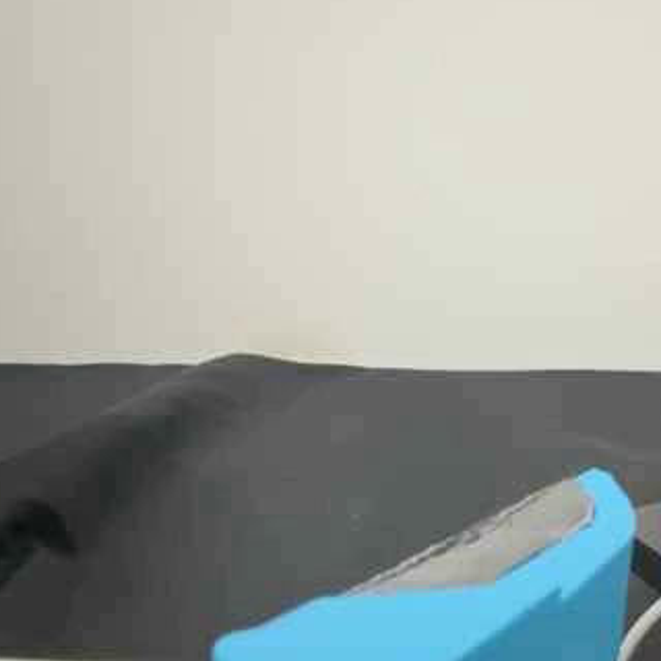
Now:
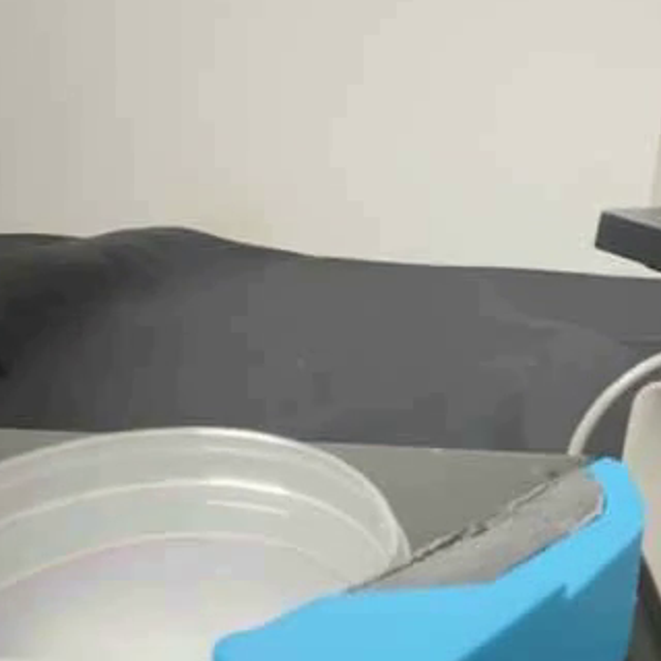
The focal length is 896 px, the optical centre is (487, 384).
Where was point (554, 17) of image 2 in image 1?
[592, 191]
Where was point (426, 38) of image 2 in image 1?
[470, 214]
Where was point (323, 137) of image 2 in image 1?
[375, 306]
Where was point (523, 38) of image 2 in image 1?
[563, 210]
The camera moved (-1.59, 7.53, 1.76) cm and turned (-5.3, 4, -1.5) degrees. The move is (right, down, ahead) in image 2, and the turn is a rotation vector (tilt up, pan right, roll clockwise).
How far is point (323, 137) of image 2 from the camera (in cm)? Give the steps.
In image 1: (375, 306)
Lens distortion: small
Without the rotation = (375, 306) rotated by (5.3, -4, 1.5) degrees = (312, 216)
Disparity in y = 216 - 137 = 79 px
Pixels from centre = 216 - 384 = -168 px
Depth = (focal length · move down - pixels from centre · move ahead) / disparity = (896 · 7.53 - (-168) · 1.76) / 79 = (6746.88 - (-295.68)) / 79 = 7042.56 / 79 = 89.1 cm
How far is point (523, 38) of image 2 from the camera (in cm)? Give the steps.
In image 1: (563, 210)
Lens distortion: small
Without the rotation = (563, 210) rotated by (5.3, -4, 1.5) degrees = (507, 124)
Disparity in y = 124 - 38 = 86 px
Pixels from centre = 124 - 384 = -260 px
Depth = (focal length · move down - pixels from centre · move ahead) / disparity = (896 · 7.53 - (-260) · 1.76) / 86 = (6746.88 - (-457.6)) / 86 = 7204.48 / 86 = 83.8 cm
